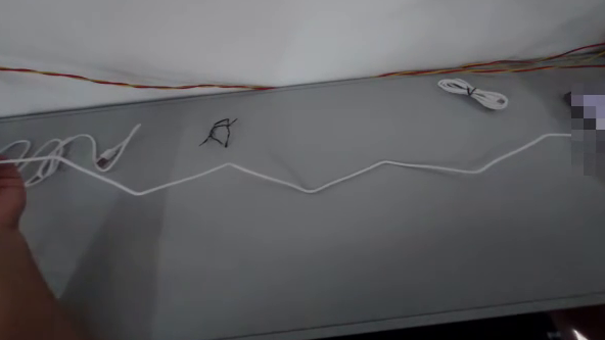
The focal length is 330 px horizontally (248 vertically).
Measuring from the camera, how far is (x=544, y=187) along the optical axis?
0.380 m

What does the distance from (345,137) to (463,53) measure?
26.6cm

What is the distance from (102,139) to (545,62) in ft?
2.257

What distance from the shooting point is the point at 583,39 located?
1.388ft

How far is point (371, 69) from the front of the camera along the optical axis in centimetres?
47.6

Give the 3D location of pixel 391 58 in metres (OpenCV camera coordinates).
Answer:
(0.138, -0.225, 0.462)

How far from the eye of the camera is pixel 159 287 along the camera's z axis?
0.391 m

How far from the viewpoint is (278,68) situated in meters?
0.459

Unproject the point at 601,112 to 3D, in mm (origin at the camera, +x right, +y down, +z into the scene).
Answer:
(397, -98, 401)

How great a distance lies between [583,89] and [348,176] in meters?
0.400

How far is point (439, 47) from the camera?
1.474 ft

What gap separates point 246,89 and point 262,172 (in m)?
0.191

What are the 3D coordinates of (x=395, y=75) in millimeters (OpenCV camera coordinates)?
(152, -201, 493)

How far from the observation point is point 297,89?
0.496 m

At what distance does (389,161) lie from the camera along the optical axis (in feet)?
1.355

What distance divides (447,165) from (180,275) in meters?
0.333

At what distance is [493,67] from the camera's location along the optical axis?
1.507ft
